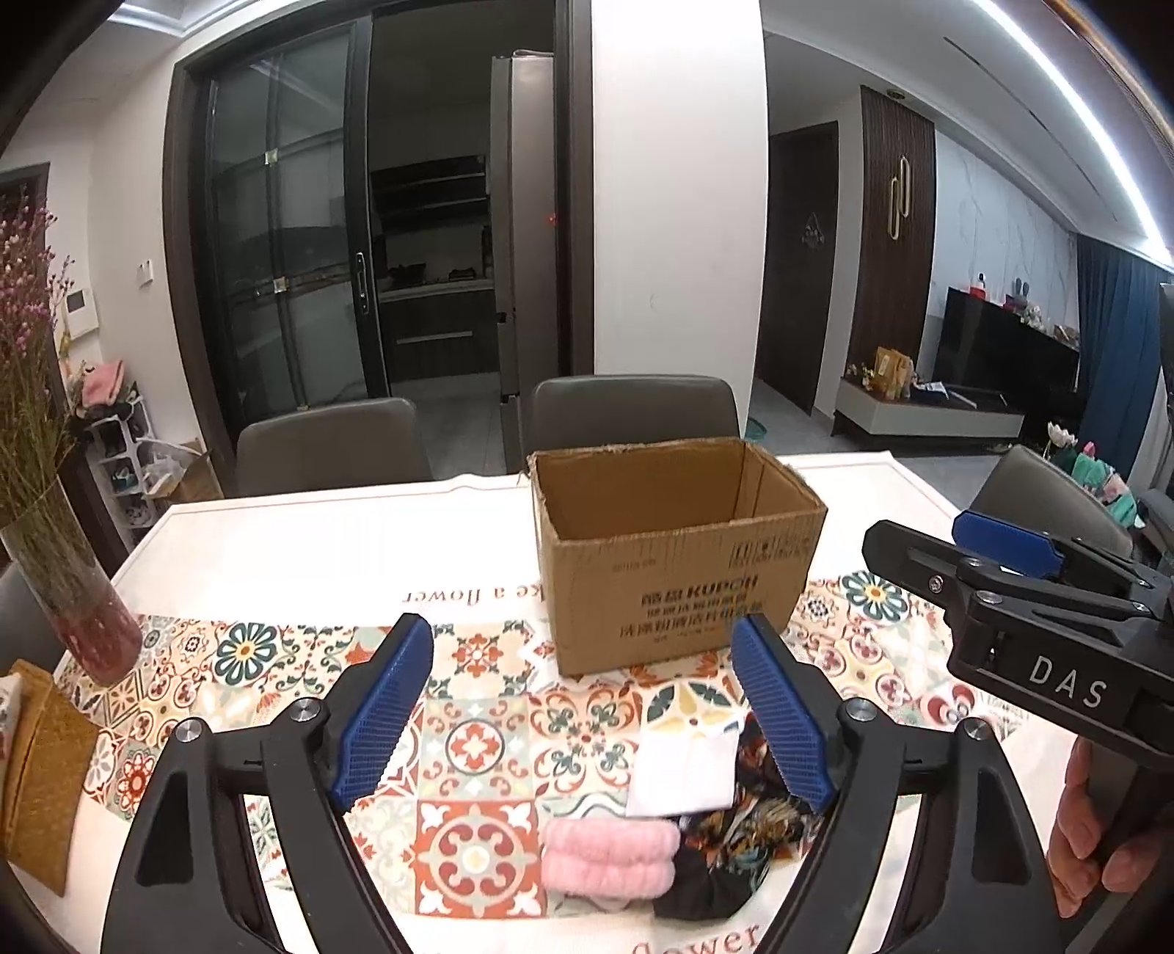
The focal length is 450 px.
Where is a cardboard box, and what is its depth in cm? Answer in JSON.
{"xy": [676, 565], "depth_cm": 32.4}
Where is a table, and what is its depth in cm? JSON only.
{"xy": [310, 544], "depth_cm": 53.8}
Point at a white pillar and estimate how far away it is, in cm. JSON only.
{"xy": [679, 198], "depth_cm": 115.5}
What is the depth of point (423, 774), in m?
0.293
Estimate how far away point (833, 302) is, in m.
2.349
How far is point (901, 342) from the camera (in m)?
2.239
